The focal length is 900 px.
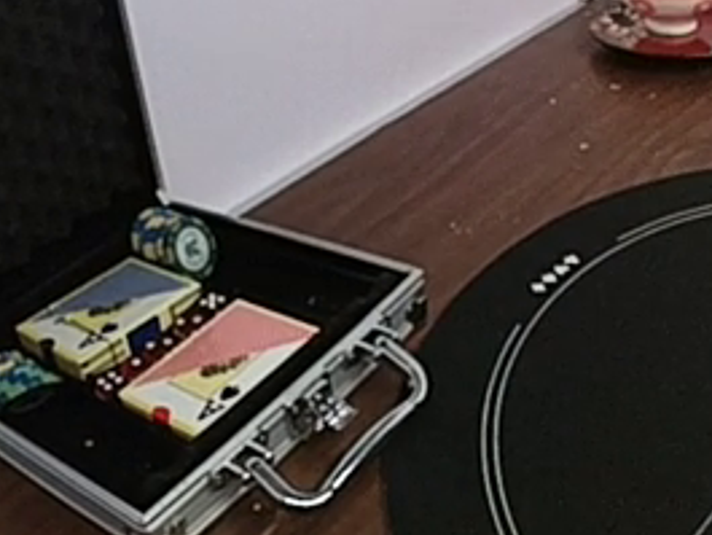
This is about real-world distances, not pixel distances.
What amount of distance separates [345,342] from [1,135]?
221 mm

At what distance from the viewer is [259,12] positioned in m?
0.637

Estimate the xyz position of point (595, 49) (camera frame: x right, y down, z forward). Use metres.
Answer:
(0.221, -0.198, 0.797)

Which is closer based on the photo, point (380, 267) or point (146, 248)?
point (380, 267)

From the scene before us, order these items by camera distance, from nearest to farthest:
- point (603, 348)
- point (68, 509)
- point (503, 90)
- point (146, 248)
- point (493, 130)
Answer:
point (68, 509)
point (603, 348)
point (146, 248)
point (493, 130)
point (503, 90)

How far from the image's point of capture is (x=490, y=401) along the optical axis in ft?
1.410

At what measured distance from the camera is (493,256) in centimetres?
53.7

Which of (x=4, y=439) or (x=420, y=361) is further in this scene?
(x=420, y=361)

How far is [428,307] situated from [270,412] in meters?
0.138

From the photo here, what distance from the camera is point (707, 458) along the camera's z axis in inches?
14.74

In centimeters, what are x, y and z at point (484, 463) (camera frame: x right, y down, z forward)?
(5.8, 8.7, 39.6)

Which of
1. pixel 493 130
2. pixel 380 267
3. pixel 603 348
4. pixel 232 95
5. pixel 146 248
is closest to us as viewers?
pixel 603 348

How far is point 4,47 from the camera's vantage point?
451 mm

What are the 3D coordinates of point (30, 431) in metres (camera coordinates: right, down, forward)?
(-0.163, 0.083, 0.430)

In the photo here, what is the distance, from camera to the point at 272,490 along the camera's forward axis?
1.233 ft

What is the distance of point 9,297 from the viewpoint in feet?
1.645

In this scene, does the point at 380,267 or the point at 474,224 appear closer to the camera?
the point at 380,267

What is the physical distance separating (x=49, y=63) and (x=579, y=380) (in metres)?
0.331

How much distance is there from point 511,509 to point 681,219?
251 millimetres

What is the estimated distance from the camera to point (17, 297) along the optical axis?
1.654 feet

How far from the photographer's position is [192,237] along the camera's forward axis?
21.47 inches

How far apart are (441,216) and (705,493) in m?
0.278

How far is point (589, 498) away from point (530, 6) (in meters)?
0.641
